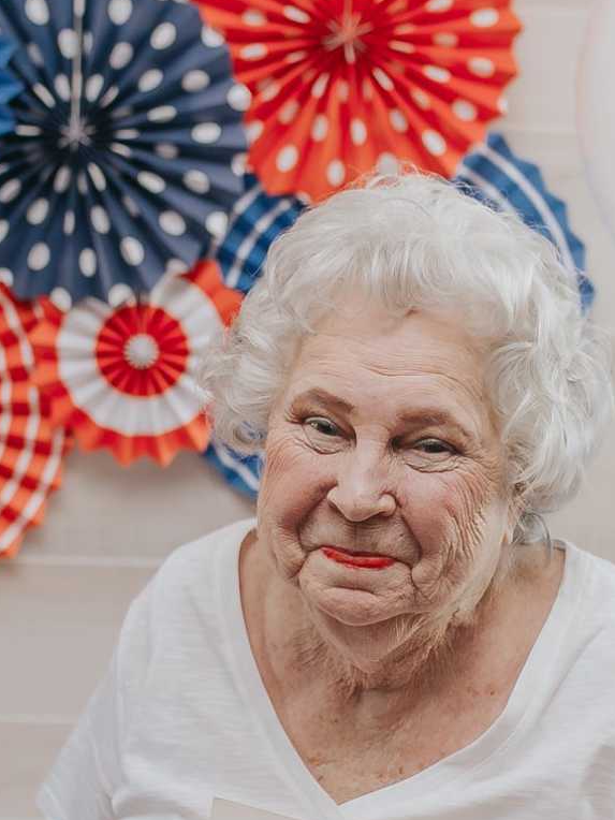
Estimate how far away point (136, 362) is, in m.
2.19
